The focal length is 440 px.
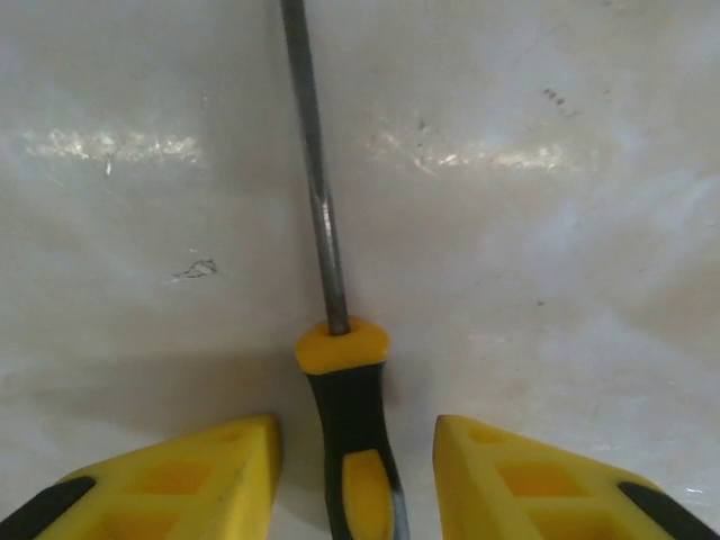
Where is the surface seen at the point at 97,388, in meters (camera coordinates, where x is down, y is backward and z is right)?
(0.022, -0.084, -0.049)

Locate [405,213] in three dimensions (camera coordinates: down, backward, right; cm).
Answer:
(-1.1, -8.4, 1.0)

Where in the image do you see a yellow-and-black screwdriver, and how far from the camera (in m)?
(350, 395), 0.080 m

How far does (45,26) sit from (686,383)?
14.8 centimetres

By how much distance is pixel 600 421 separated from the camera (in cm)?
10.5

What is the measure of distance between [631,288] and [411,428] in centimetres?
5.7

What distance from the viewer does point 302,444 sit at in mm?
94

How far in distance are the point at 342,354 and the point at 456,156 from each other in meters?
0.042

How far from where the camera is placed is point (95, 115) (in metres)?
0.072

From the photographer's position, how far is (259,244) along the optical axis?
81 millimetres

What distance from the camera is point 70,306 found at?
79 mm

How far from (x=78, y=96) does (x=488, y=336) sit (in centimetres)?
8.7

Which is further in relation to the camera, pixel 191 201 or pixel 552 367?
pixel 552 367

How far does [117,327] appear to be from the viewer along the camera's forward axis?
0.081 m

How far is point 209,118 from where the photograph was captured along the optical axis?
0.074 meters

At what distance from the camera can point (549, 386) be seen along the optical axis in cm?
10.0
